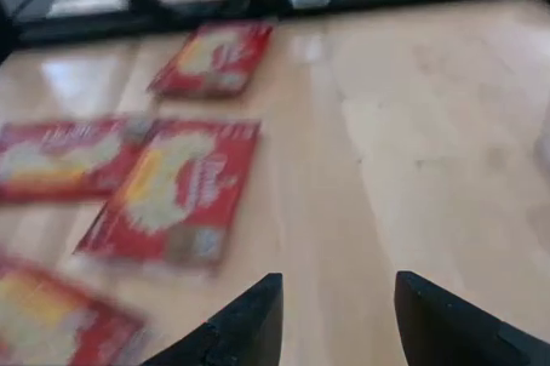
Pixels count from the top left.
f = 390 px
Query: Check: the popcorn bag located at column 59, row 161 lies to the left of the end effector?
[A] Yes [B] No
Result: [A]
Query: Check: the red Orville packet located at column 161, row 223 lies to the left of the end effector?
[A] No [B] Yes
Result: [B]
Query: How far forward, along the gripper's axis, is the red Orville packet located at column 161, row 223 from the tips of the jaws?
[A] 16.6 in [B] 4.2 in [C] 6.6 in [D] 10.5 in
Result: [C]
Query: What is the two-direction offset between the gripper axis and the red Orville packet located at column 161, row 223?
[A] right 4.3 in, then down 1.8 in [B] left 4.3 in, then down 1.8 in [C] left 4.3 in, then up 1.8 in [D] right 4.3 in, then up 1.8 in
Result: [B]
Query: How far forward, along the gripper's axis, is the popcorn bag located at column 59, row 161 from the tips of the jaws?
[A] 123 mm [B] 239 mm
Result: [B]
